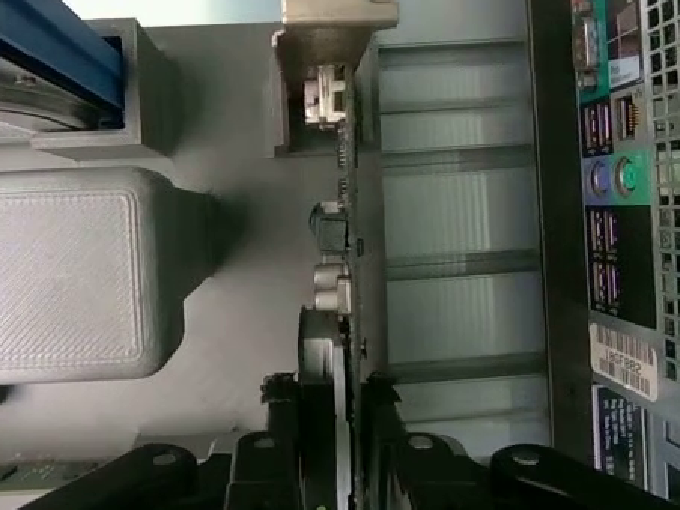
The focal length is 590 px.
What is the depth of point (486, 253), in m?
0.22
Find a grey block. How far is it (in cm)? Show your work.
Location: (57, 270)
Edges: (75, 168), (86, 379)
Span in the image = √((86 − 75)² + (379 − 168)²) = 211 px
Real span ≈ 2.8 cm
Depth = focal length × real span ÷ span in the image = 590 × 2.8 ÷ 211 = 7.8 cm
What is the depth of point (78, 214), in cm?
7.6
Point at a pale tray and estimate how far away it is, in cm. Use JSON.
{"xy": [224, 366], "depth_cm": 21.9}
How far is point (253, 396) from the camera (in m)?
0.22
